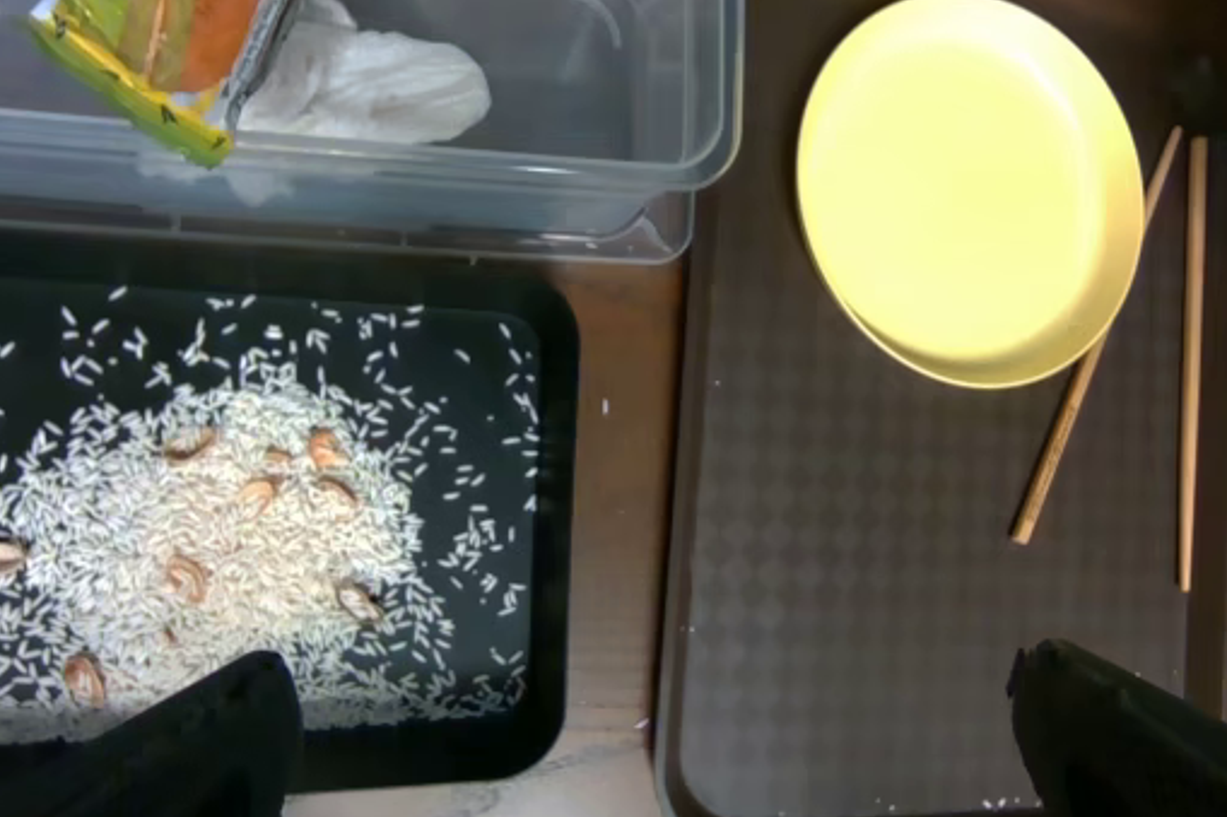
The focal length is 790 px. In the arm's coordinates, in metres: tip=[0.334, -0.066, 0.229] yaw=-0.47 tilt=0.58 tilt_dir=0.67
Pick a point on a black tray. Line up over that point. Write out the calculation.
Black tray: pixel (8, 273)
Going straight down, the gripper lands at: (495, 526)
Error right in the picture ≈ -0.179 m
Error up in the picture ≈ 0.093 m
Picture right, in the arm's axes = (cos(yaw), sin(yaw)) = (cos(-0.47), sin(-0.47)) = (0.892, -0.453)
Picture up, in the arm's axes = (-sin(yaw), cos(yaw)) = (0.453, 0.892)
Move = error right * picture right + error up * picture up = -0.179 * (0.892, -0.453) + 0.093 * (0.453, 0.892) = (-0.118, 0.164) m
New position = tip + move = (0.334, -0.066) + (-0.118, 0.164) = (0.216, 0.098) m
Distance to move = sqrt((-0.118)^2 + 0.164^2) = 0.202 m
Lined up already (within 0.02 m)? 0.202 >= 0.02, so no
